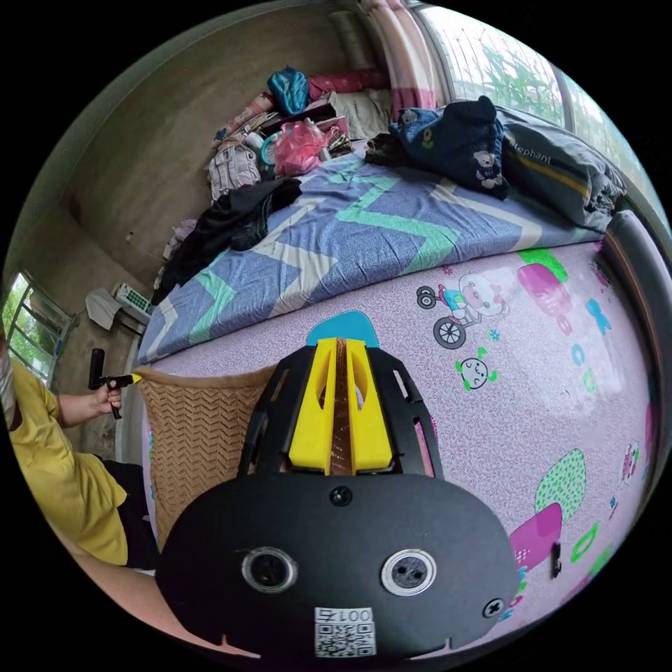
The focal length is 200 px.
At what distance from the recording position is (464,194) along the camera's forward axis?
38.3 centimetres

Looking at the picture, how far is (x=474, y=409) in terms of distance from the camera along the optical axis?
0.246 m

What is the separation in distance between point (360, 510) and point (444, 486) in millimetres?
26

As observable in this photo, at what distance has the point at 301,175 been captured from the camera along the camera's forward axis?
2.564ft

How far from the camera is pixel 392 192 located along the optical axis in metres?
0.459

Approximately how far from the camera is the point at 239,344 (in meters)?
0.444

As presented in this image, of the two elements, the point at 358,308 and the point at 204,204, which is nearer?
the point at 358,308

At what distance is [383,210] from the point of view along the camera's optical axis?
427mm

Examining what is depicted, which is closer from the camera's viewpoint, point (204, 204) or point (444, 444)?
point (444, 444)

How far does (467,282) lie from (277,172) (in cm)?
122.6

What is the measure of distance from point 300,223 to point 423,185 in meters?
0.389

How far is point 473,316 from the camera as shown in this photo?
30.5 cm

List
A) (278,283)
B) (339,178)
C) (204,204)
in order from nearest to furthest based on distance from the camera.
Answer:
(278,283), (339,178), (204,204)

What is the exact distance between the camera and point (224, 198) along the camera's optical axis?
0.567 meters

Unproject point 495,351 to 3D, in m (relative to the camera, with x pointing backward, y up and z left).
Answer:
(-0.269, -0.014, -0.266)

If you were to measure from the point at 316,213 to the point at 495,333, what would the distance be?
1.794 ft

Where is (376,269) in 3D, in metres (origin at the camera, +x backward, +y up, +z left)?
(-0.360, 0.140, -0.073)

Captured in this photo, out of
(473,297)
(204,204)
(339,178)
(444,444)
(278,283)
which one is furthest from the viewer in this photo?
(204,204)

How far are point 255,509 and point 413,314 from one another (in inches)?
14.07

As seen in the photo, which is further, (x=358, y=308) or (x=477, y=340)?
(x=358, y=308)

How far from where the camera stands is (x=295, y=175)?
0.785 meters

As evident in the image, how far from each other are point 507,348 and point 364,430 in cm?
34.2

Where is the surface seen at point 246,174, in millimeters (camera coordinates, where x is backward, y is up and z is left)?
(-959, 1138, 626)
